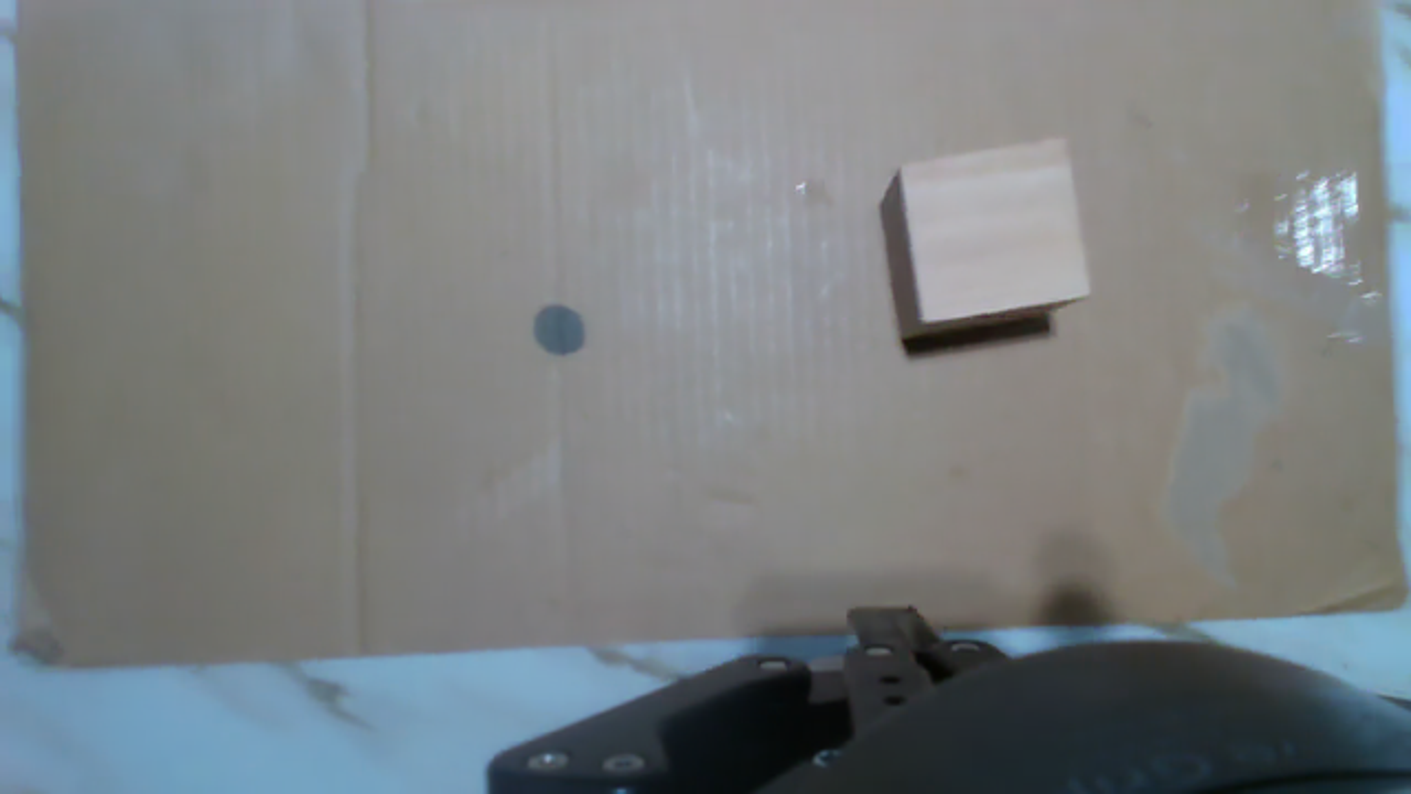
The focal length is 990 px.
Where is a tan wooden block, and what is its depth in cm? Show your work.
Position in the image: (986, 256)
Endpoints: (970, 156), (997, 321)
Apparent size = √((997 - 970)² + (321 - 156)²) = 167 px
Real size ≈ 6.1 cm
Depth = focal length × real size / apparent size = 990 × 6.1 / 167 = 36.2 cm
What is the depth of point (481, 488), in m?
0.424
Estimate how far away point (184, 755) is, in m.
0.423
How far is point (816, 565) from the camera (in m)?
0.419
